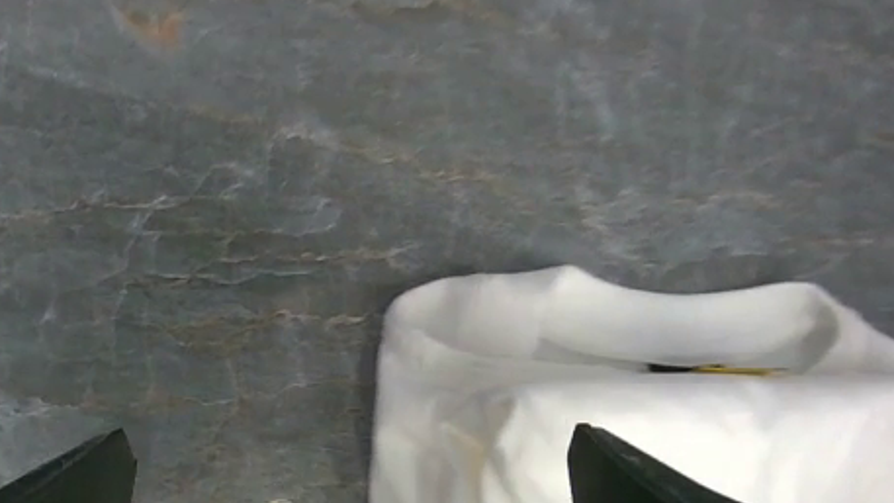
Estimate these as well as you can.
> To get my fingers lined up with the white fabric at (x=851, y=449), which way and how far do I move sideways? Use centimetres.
Maybe 18.9 cm right.
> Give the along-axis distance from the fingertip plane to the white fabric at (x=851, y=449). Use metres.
Still 0.074 m.
